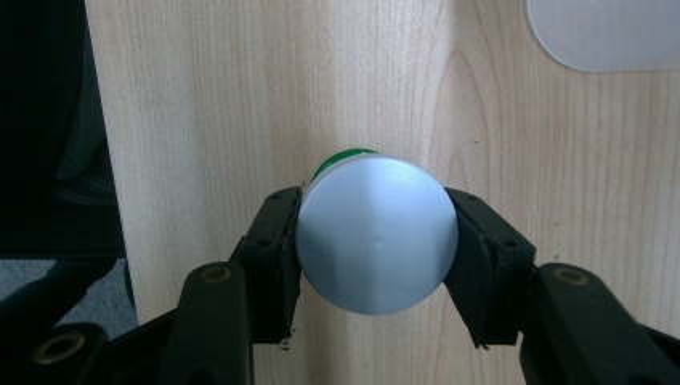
depth from camera for point [279, 308]
(A) 4 cm
(B) 16 cm
(C) 7 cm
(D) 34 cm
Answer: C
Which has the larger distance to the camera, point [429, 230] or point [462, 334]?
(A) point [429, 230]
(B) point [462, 334]
Answer: B
Depth reading at point [183, 223]?
(A) 7 cm
(B) 14 cm
Answer: B
